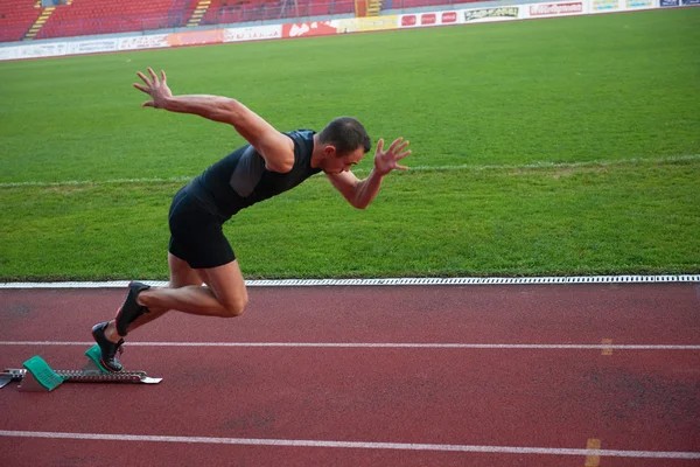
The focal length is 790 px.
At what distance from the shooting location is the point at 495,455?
472 cm

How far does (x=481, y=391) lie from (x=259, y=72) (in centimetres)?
2218

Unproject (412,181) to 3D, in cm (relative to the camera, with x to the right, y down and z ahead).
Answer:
(94, -78, 1195)

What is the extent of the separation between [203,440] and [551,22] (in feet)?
107

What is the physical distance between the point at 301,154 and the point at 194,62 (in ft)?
91.5

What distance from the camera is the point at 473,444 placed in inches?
191

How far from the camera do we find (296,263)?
29.0ft

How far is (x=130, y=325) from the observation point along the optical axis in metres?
5.91

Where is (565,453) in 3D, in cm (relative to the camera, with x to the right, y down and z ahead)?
(127, 130, 468)

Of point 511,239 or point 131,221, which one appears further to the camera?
point 131,221

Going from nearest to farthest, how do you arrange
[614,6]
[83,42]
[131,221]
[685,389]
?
1. [685,389]
2. [131,221]
3. [614,6]
4. [83,42]

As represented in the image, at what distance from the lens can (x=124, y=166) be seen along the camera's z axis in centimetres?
1448

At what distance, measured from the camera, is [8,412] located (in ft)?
19.0

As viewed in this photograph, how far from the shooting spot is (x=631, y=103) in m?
15.9

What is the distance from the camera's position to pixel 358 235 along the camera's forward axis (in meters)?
9.68

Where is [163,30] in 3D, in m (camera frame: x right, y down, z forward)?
(-10.93, -11.89, 46.50)

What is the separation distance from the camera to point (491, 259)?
27.6 ft

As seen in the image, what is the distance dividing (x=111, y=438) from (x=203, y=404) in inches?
27.0

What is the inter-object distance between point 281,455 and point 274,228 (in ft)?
18.3

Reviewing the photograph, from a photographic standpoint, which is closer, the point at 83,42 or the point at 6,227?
the point at 6,227

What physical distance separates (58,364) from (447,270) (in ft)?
12.6

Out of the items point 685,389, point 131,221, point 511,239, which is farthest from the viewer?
point 131,221

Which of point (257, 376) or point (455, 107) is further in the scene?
point (455, 107)
